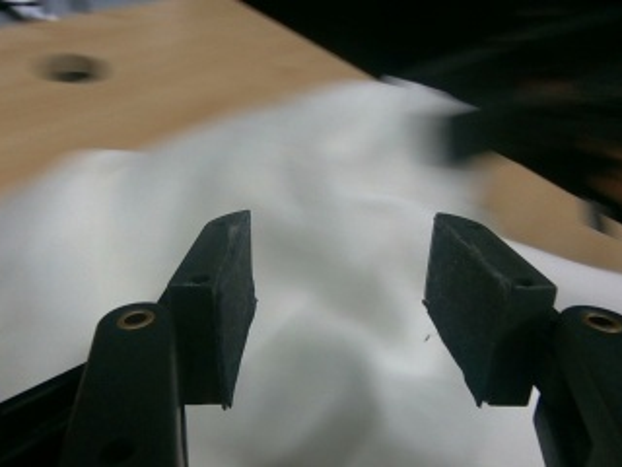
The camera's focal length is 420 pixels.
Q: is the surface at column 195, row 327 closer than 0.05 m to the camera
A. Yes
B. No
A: B. No
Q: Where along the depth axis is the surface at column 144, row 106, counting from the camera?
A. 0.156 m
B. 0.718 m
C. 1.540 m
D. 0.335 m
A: D. 0.335 m
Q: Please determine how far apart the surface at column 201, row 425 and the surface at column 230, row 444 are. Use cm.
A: 1.6 cm
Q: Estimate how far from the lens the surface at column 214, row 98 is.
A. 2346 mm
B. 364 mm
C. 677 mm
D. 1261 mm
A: B. 364 mm
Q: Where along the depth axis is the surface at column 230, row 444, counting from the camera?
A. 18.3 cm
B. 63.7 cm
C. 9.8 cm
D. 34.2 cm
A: A. 18.3 cm
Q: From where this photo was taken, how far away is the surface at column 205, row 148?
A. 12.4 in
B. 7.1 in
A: A. 12.4 in
